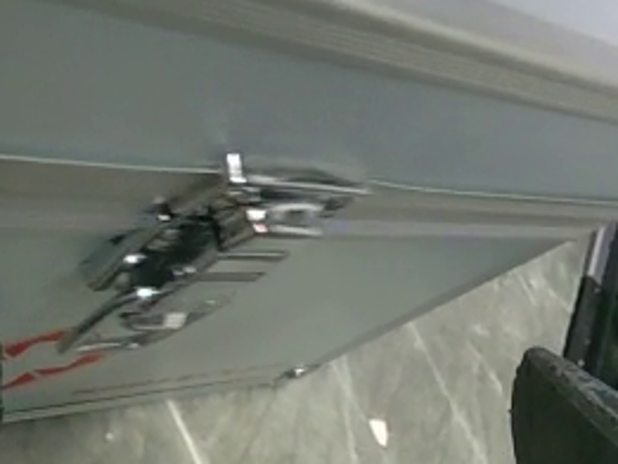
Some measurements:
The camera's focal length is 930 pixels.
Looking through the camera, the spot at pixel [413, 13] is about 10.8 cm away.
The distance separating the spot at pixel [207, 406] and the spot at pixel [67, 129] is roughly 18.2 cm.
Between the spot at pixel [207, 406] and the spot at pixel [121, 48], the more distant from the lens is the spot at pixel [207, 406].
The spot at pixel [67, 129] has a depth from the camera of 10.1 cm.
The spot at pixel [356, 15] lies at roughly 10.1 cm from the camera.
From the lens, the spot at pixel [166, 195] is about 12.5 cm away.
